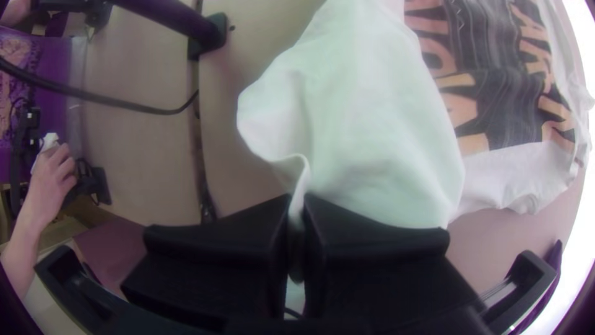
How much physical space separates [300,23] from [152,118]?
22.2 cm

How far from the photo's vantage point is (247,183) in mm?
216

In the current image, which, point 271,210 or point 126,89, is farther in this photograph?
point 126,89

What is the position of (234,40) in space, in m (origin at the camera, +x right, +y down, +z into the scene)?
(-0.069, -0.110, 0.205)

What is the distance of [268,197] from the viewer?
213mm

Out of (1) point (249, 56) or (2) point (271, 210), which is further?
(1) point (249, 56)

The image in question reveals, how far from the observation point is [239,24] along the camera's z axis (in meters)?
0.202

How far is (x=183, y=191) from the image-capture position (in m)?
0.237

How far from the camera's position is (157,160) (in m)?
0.243

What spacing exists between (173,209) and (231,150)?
0.446 feet

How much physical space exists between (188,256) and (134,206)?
35.7 centimetres

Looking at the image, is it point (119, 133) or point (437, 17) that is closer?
point (437, 17)

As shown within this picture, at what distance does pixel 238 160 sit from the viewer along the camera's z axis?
0.216 meters

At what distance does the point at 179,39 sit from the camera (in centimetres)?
21.9

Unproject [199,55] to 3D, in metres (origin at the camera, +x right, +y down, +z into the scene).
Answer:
(-0.115, -0.101, 0.214)

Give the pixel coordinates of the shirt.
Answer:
(378,124)

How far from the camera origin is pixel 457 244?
178 mm

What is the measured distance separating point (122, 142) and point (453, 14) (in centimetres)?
49.1
